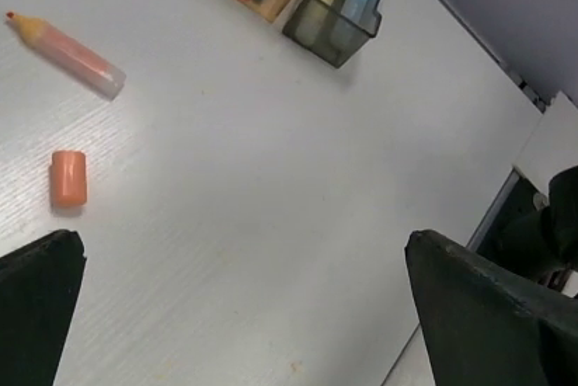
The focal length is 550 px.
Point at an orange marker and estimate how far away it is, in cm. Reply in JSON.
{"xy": [44, 38], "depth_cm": 43.1}
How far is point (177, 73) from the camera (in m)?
0.488
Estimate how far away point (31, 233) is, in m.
0.380
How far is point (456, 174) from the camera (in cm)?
59.8
